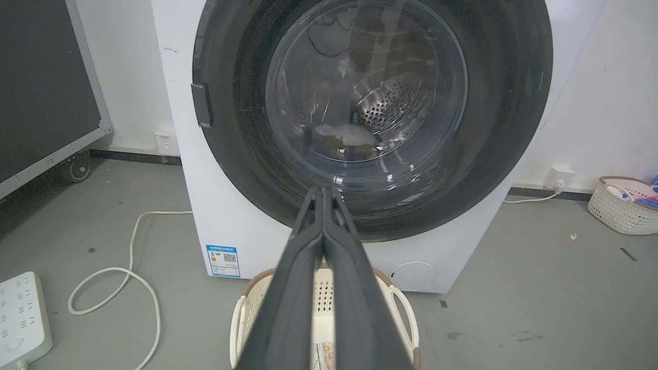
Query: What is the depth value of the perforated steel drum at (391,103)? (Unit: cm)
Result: It's about 42.5 centimetres away.
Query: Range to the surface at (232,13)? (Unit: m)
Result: Estimated at 0.309 metres.
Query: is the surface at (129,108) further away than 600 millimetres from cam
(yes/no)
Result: Yes.
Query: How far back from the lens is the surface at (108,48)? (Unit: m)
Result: Roughly 0.848 metres.
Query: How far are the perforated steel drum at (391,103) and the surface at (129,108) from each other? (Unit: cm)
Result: Straight line: 105.4 centimetres.
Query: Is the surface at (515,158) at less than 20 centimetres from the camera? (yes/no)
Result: No.
